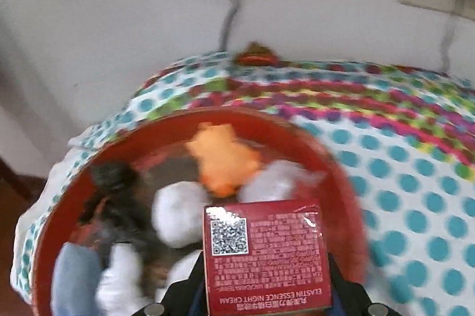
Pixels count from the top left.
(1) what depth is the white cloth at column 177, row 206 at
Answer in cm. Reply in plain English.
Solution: About 21.3 cm.
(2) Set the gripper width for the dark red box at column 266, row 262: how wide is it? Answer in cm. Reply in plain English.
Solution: Maybe 4.3 cm.
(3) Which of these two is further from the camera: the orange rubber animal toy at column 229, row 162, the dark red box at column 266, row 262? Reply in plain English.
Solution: The orange rubber animal toy is further away.
